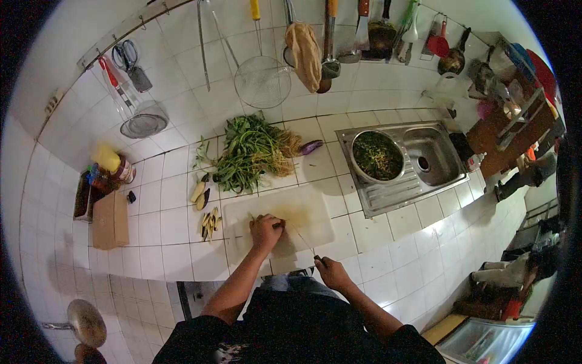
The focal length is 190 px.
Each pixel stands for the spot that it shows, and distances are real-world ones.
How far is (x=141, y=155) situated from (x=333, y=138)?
0.991m

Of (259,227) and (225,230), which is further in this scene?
(225,230)

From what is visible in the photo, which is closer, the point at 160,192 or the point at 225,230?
the point at 225,230

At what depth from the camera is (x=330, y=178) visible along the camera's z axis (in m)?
0.712

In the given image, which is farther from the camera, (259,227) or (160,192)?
(160,192)

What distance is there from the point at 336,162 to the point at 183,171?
66.2cm

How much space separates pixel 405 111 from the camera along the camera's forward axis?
0.763m

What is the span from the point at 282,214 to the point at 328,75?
52.3 centimetres

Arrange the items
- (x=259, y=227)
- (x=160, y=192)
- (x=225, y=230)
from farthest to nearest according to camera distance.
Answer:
(x=160, y=192) > (x=225, y=230) > (x=259, y=227)

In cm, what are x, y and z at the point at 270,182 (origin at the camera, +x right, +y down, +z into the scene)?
(-6.0, 1.0, 70.6)

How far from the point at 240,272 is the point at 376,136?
0.725 meters

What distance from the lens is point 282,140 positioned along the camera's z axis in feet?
2.337

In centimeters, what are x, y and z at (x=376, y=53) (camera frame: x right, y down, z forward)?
(31.8, -44.4, 49.2)

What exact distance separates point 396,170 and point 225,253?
74.6 cm

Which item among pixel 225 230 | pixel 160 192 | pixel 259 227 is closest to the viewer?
pixel 259 227

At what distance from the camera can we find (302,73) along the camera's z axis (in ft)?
1.490

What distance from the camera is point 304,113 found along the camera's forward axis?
2.580ft

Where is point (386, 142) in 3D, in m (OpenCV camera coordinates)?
(0.424, -0.158, 0.695)

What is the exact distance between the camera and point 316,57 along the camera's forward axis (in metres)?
0.424

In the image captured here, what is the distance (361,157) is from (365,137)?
0.305ft

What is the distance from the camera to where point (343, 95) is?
28.57 inches

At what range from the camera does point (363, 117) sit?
802mm

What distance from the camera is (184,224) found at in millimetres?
661
